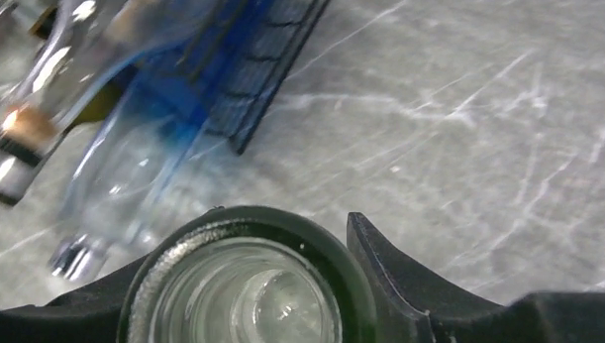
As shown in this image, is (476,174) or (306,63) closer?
(476,174)

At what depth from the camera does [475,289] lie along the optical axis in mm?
335

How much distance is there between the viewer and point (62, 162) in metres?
0.390

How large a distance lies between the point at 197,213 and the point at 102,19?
184 mm

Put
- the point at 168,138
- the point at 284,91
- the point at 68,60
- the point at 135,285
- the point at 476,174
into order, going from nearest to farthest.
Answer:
1. the point at 135,285
2. the point at 68,60
3. the point at 168,138
4. the point at 476,174
5. the point at 284,91

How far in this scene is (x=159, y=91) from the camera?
1.095 ft

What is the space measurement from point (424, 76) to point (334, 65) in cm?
8.3

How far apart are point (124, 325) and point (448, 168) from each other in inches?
13.20

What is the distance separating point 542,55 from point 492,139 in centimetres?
9.8

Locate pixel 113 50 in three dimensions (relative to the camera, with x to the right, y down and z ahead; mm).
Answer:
(-102, -66, 230)

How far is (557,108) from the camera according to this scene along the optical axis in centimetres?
37.2

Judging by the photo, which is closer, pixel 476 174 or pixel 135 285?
pixel 135 285

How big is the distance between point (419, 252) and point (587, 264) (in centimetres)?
13.0

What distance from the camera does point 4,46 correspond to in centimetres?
43.0

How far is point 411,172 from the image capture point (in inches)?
14.37

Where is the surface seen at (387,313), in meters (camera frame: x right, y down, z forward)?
(0.015, 0.024, 0.074)

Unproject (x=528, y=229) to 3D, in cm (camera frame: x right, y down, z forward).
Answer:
(18.2, 4.7, 34.5)

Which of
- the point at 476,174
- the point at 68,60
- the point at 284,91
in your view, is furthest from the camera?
the point at 284,91

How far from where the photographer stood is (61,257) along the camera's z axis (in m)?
0.298

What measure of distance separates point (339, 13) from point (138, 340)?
39.4cm

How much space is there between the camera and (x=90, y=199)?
292 millimetres

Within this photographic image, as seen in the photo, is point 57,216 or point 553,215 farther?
point 57,216

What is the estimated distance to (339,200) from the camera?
36.2cm
